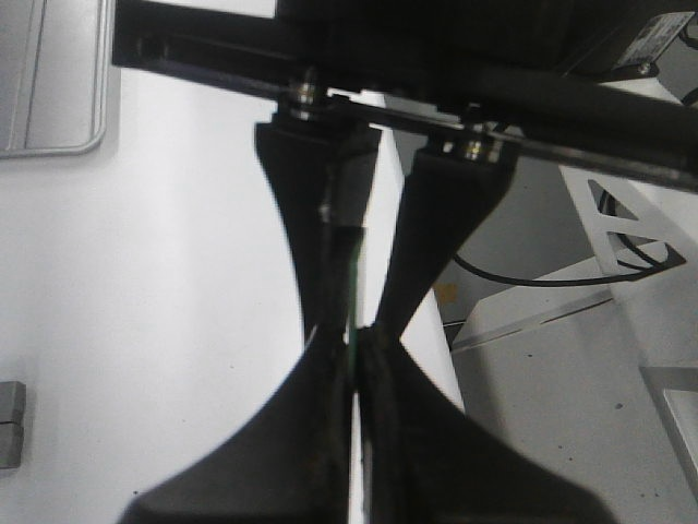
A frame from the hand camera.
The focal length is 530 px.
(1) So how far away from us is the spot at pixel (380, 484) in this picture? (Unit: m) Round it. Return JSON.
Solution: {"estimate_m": 0.08}
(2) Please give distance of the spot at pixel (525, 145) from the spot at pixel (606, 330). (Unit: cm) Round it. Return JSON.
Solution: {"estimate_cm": 54}
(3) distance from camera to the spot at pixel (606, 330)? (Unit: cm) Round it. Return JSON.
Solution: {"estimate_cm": 59}
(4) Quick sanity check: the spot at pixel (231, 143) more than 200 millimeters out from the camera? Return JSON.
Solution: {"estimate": true}
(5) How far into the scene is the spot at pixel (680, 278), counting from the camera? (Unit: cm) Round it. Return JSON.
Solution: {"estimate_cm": 39}
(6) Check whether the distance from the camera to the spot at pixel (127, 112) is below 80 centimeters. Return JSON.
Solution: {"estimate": true}
